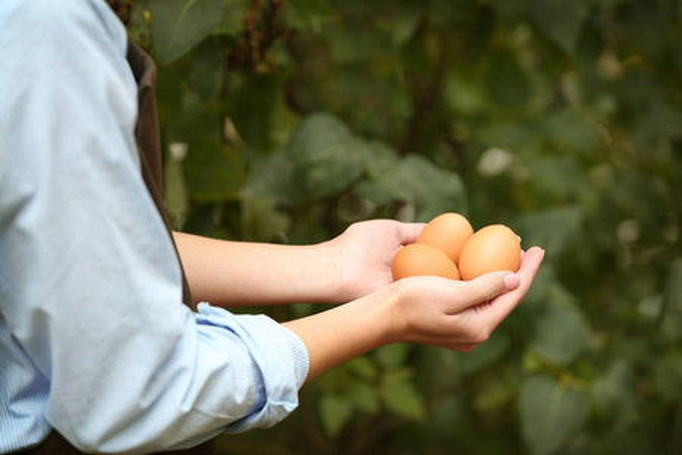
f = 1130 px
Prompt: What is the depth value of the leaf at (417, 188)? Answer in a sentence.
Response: From where the picture was taken, the leaf at (417, 188) is about 1.127 m away.

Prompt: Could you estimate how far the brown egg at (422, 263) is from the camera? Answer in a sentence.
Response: The brown egg at (422, 263) has a depth from the camera of 0.935 m.

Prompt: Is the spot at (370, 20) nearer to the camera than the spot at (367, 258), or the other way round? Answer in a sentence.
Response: Between the spot at (367, 258) and the spot at (370, 20), the lens is nearest to the spot at (367, 258).

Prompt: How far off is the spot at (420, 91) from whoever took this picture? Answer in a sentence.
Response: From the viewpoint of this photo, the spot at (420, 91) is 1.477 m away.

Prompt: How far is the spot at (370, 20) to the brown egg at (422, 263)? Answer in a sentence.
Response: The straight-line distance between the spot at (370, 20) and the brown egg at (422, 263) is 0.526 m.

